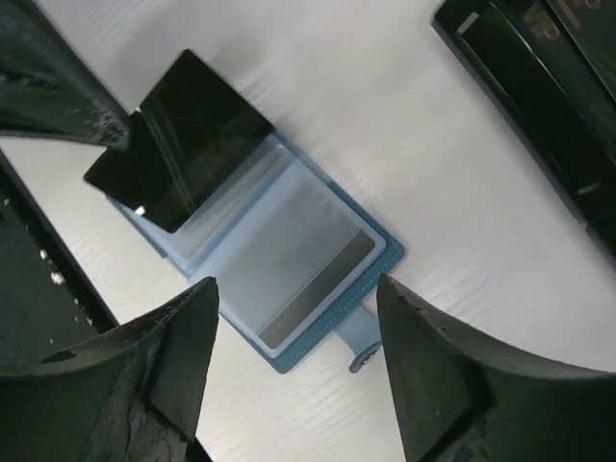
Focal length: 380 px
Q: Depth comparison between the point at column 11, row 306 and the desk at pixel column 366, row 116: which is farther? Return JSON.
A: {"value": "point at column 11, row 306"}
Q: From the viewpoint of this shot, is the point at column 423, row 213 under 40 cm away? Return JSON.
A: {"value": true}
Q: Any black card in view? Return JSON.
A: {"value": true}
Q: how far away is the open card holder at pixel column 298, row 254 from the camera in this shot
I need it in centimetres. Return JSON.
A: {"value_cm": 21.1}
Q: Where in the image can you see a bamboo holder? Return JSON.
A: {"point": null}
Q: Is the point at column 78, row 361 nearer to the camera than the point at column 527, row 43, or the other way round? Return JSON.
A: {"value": "point at column 78, row 361"}
